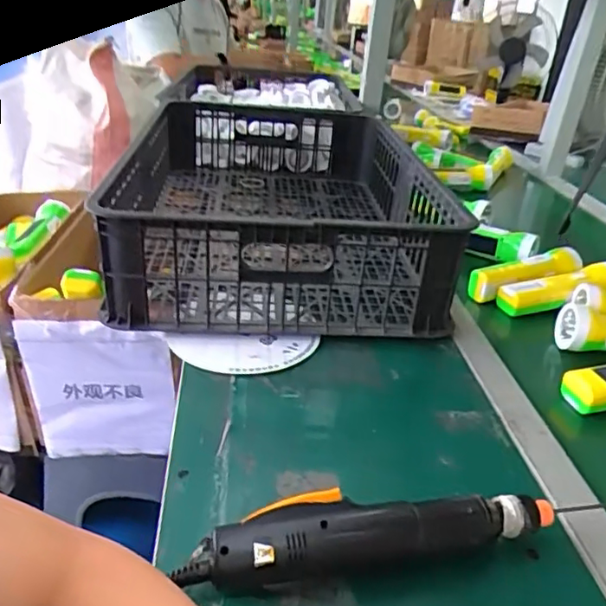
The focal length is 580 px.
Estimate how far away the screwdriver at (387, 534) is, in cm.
39.2
